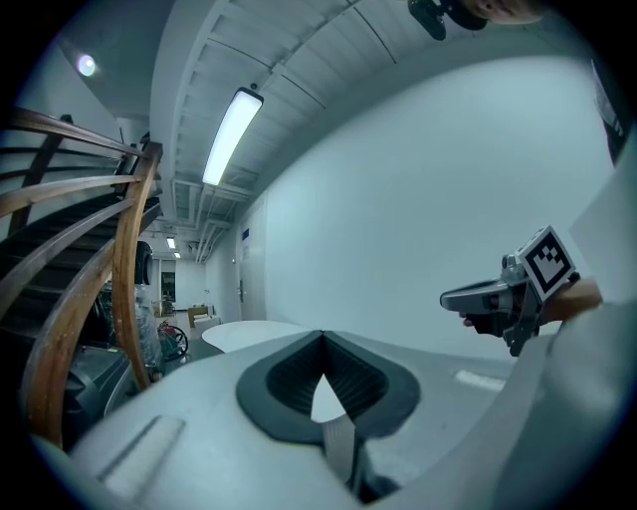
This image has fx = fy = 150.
Depth of the surface at <216, 275> from the viewer? Answer in mm. Format: JSON
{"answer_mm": 3398}
Can you measure the surface at <307, 132> to the surface at <396, 165>? Answer in mm. Format: JSON
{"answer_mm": 958}
What distance is the surface at <339, 219> from the camera at? Answer in mm. Format: JSON
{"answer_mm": 840}
Could you estimate how far the surface at <410, 266> is from the camera? Answer in mm. Format: JSON
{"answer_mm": 572}
The surface at <437, 163> — depth? Answer in mm. Format: JSON
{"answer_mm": 482}
I need to know which of the surface at <307, 132> and the surface at <280, 180> is farther from the camera. Format: JSON
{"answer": "surface at <280, 180>"}
